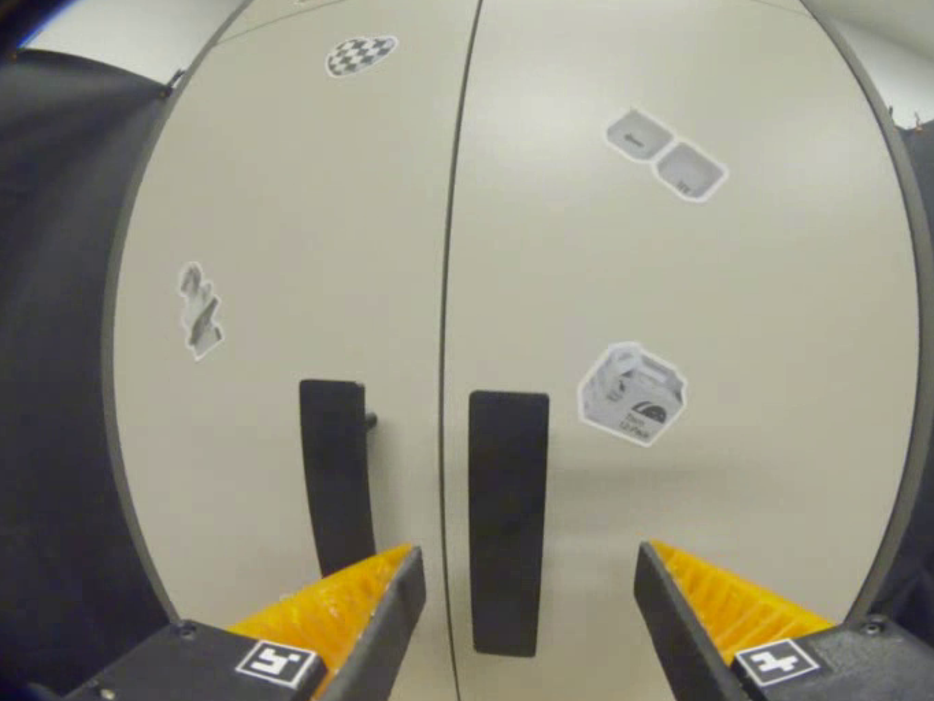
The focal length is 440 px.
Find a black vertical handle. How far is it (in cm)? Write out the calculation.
Position in the image: (511, 414)
Endpoints: (470, 524), (543, 524)
Size in pixels = 543 - 470 = 73 px
Real size ≈ 3.0 cm
Distance = focal length * real size / size in pixels = 440 * 3.0 / 73 = 18.1 cm
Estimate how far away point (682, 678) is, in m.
0.082
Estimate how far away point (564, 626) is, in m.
0.205
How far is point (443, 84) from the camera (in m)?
0.189
